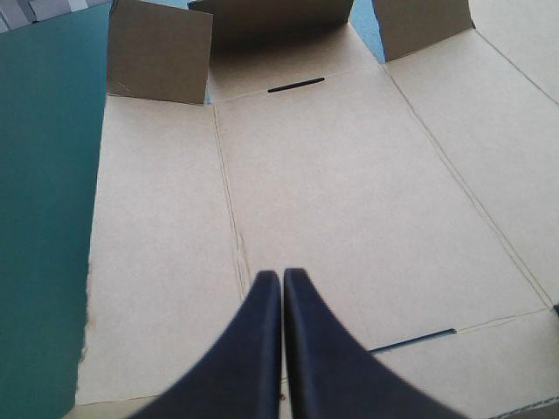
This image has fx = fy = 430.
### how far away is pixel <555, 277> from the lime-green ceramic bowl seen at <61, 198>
The camera can't see the lime-green ceramic bowl from here.

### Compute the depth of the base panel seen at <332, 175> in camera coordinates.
Approximately 359 millimeters

